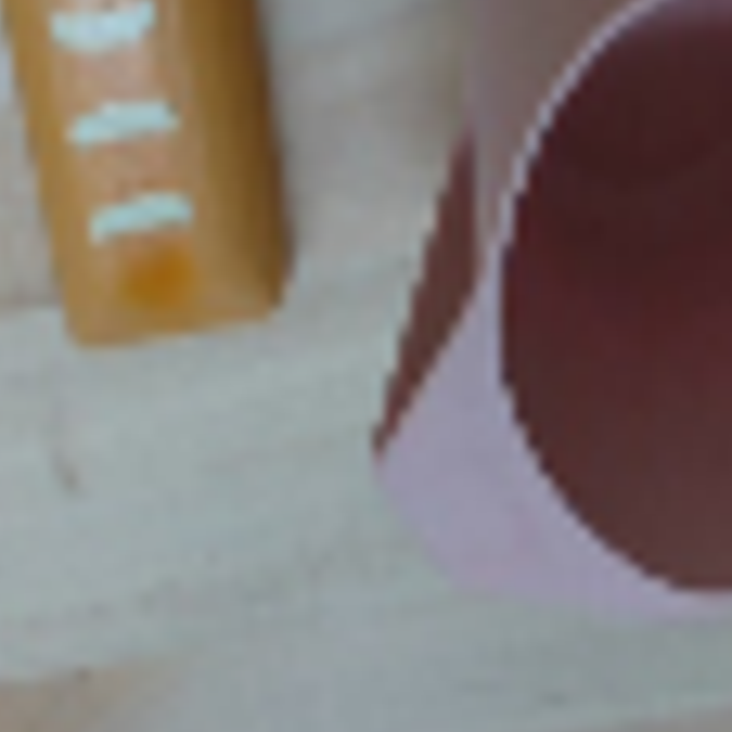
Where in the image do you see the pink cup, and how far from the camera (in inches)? (712, 250), 12.5 in
